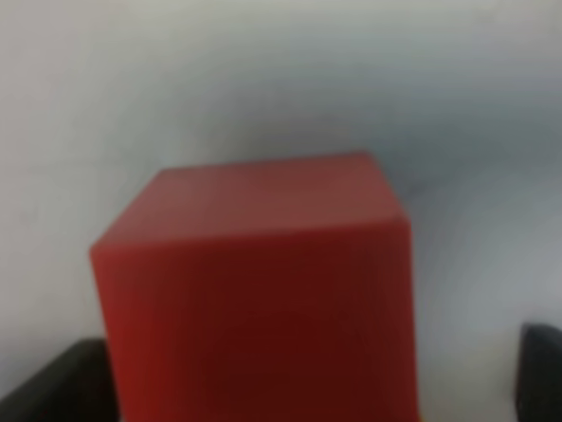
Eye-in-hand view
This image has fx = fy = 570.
> I want to know how far the spot at x=372, y=209 is from the camera. Use millimeters. Number only.
76
> So which is further, the spot at x=474, y=420 or the red cube near x=262, y=302?
spot at x=474, y=420
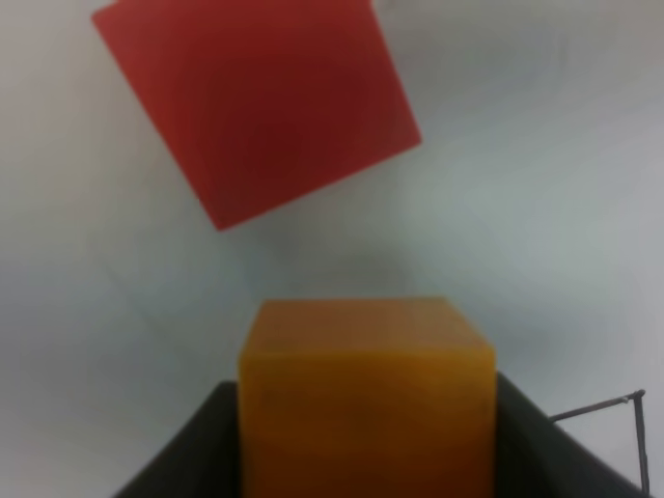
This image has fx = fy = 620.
> I want to know how far the spot at x=17, y=394 is from the camera. Use millimeters. Number only.
174
> So which is further, the spot at x=584, y=286 or the orange cube near x=363, y=374?
spot at x=584, y=286
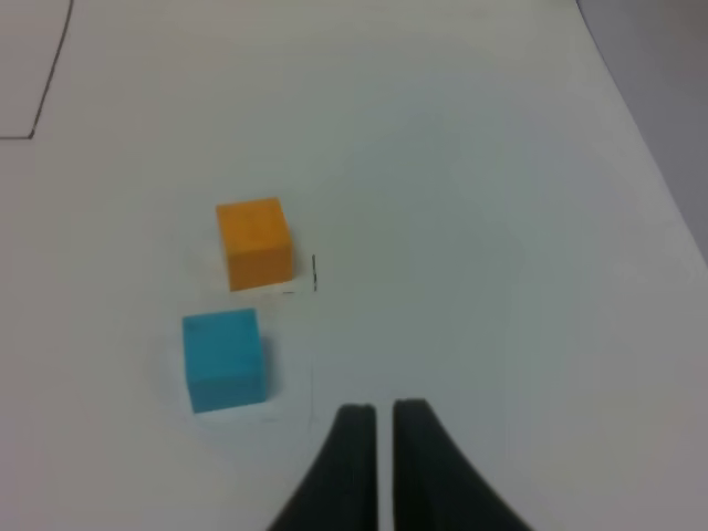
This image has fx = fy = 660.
> I want to know how far the blue cube near x=227, y=360 is from the camera. Use millimeters. Number only.
358
> So which is further, the spot at x=23, y=106 or the spot at x=357, y=47?
spot at x=357, y=47
